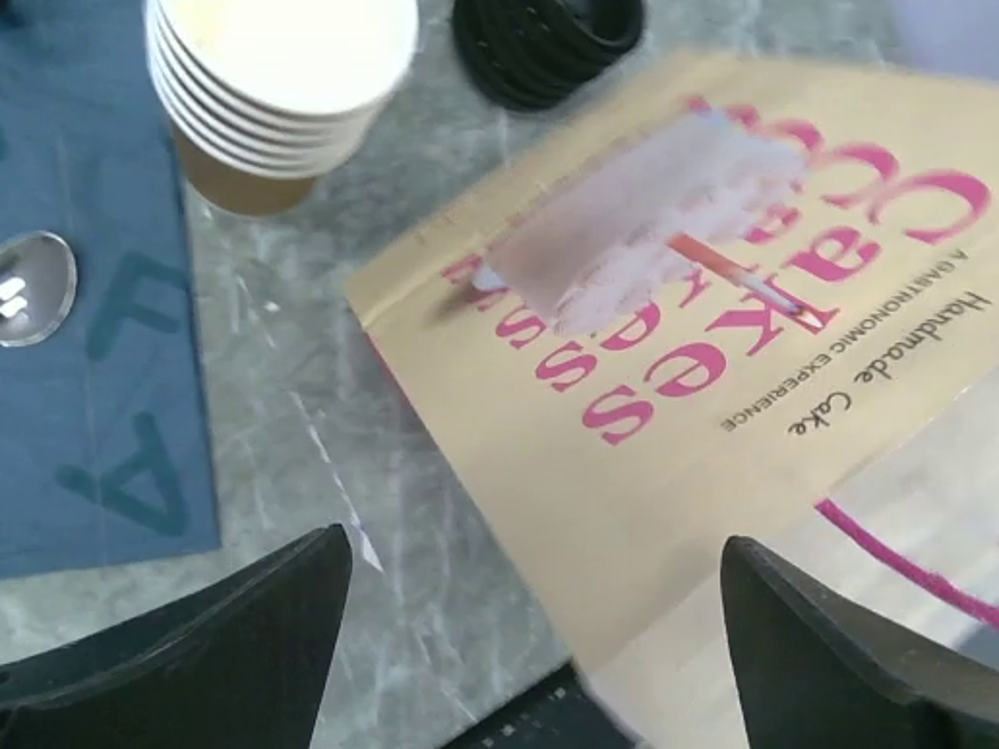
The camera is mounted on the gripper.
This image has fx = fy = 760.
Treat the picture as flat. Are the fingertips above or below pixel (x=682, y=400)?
below
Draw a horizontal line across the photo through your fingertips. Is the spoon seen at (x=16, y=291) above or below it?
above
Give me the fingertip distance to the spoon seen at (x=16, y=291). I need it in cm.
31.4
